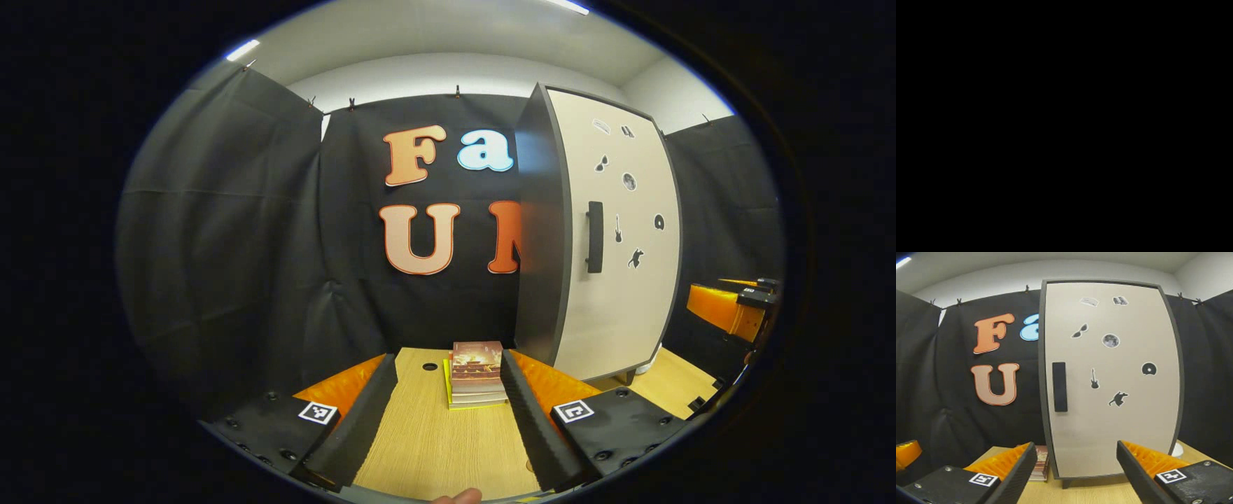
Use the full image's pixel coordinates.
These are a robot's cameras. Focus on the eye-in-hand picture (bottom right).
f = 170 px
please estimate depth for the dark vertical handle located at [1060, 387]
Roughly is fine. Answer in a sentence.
The distance from the camera to the dark vertical handle located at [1060, 387] is 408 millimeters.

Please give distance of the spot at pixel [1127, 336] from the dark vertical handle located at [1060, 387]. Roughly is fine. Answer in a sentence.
The actual distance between the spot at pixel [1127, 336] and the dark vertical handle located at [1060, 387] is close to 238 millimeters.

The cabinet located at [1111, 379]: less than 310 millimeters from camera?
No

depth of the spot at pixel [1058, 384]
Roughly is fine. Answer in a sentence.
The camera sees the spot at pixel [1058, 384] at a depth of 408 millimeters.

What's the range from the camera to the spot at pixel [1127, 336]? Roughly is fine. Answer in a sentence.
The spot at pixel [1127, 336] has a depth from the camera of 415 millimeters.

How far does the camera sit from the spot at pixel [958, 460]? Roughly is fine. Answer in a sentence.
The distance from the camera to the spot at pixel [958, 460] is 892 millimeters.

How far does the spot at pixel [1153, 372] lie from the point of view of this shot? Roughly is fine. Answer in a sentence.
The camera is separated from the spot at pixel [1153, 372] by 402 millimeters.

